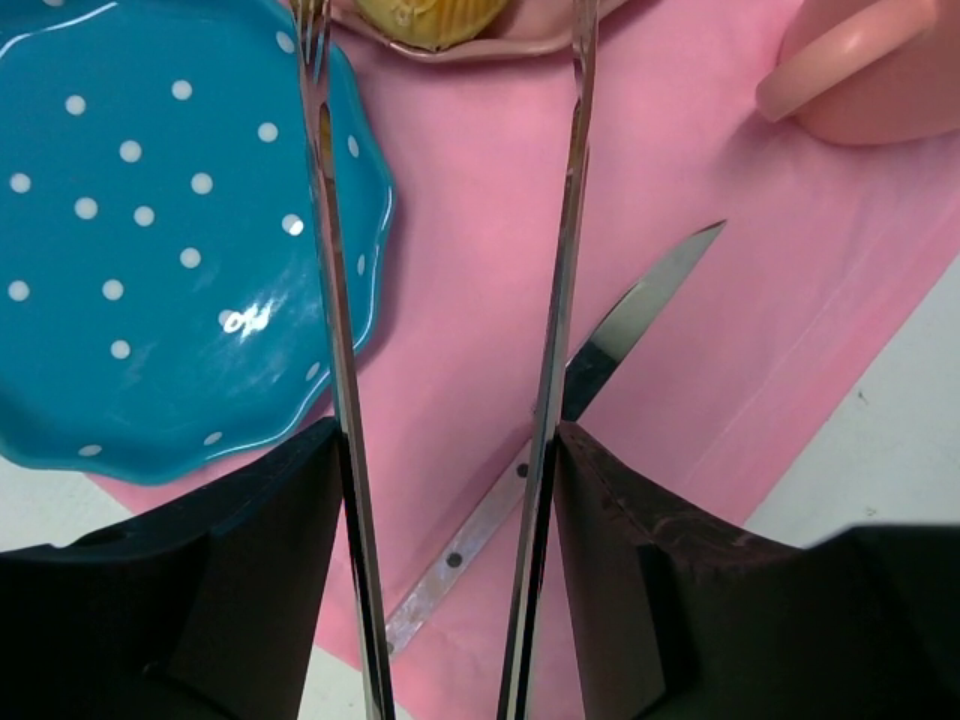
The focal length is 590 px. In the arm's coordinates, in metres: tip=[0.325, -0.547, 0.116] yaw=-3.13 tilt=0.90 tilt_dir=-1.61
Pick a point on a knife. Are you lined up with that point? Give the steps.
Knife: pixel (588, 371)
Spot straight below the gripper: (444, 409)
Gap right in the image ≈ 0.059 m
Gap up in the image ≈ 0.015 m
Image right, in the arm's axes = (cos(yaw), sin(yaw)) = (cos(-3.13), sin(-3.13)) = (-1.000, -0.012)
Image up, in the arm's axes = (-sin(yaw), cos(yaw)) = (0.012, -1.000)
Move = gap right × image right + gap up × image up = 0.059 × (-1.000, -0.012) + 0.015 × (0.012, -1.000) = (-0.059, -0.016) m
New position = tip + move = (0.325, -0.547) + (-0.059, -0.016) = (0.266, -0.563) m
Length of the move = √((-0.059)² + (-0.016)²) = 0.061 m
Lined up (within 0.02 m)? 0.061 ≥ 0.02, so no
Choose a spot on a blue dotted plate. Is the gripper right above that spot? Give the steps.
Blue dotted plate: pixel (165, 333)
Spot straight below the gripper: (444, 409)
Gap right in the image ≈ -0.110 m
Gap up in the image ≈ 0.030 m
Image right, in the arm's axes = (cos(yaw), sin(yaw)) = (cos(-3.13), sin(-3.13)) = (-1.000, -0.012)
Image up, in the arm's axes = (-sin(yaw), cos(yaw)) = (0.012, -1.000)
Move = gap right × image right + gap up × image up = -0.110 × (-1.000, -0.012) + 0.030 × (0.012, -1.000) = (0.110, -0.029) m
New position = tip + move = (0.325, -0.547) + (0.110, -0.029) = (0.435, -0.576) m
Length of the move = √(0.110² + (-0.029)²) = 0.114 m
Lined up (within 0.02 m)? 0.114 ≥ 0.02, so no
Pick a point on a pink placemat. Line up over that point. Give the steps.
Pink placemat: pixel (837, 239)
Spot straight below the gripper: (444, 409)
Gap right in the image ≈ 0.164 m
Gap up in the image ≈ 0.070 m
Image right, in the arm's axes = (cos(yaw), sin(yaw)) = (cos(-3.13), sin(-3.13)) = (-1.000, -0.012)
Image up, in the arm's axes = (-sin(yaw), cos(yaw)) = (0.012, -1.000)
Move = gap right × image right + gap up × image up = 0.164 × (-1.000, -0.012) + 0.070 × (0.012, -1.000) = (-0.163, -0.072) m
New position = tip + move = (0.325, -0.547) + (-0.163, -0.072) = (0.162, -0.619) m
Length of the move = √((-0.163)² + (-0.072)²) = 0.178 m
Lined up before moving (within 0.02 m)? 0.178 ≥ 0.02, so no
